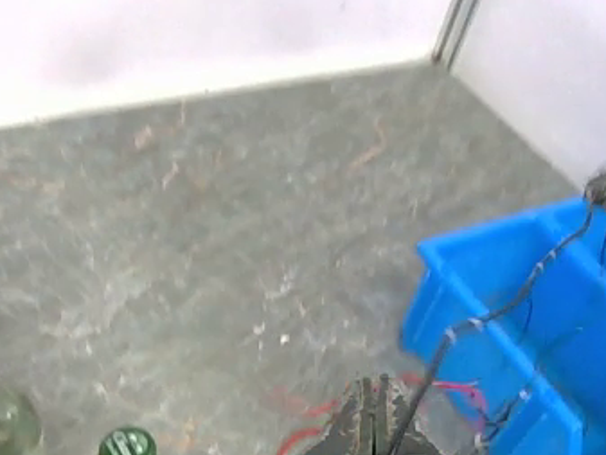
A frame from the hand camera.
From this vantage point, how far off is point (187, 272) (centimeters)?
Looking through the camera, point (187, 272) is about 67 cm away.
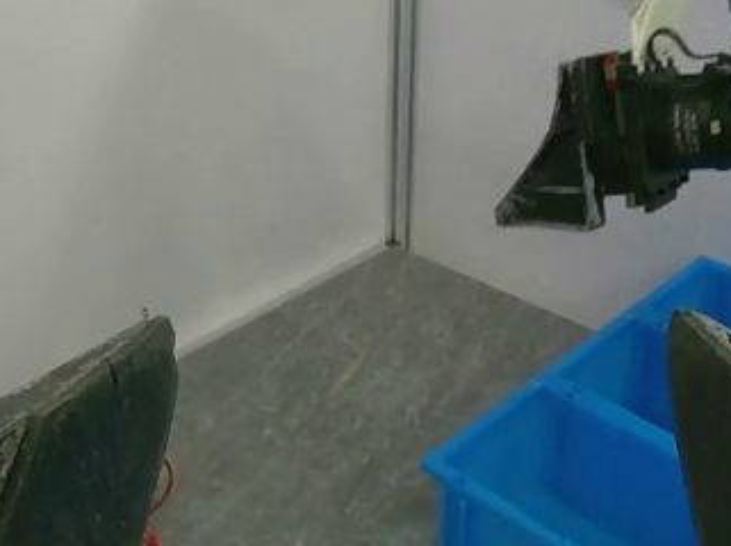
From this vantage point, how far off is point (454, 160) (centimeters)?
Looking through the camera, point (454, 160) is about 115 cm away.
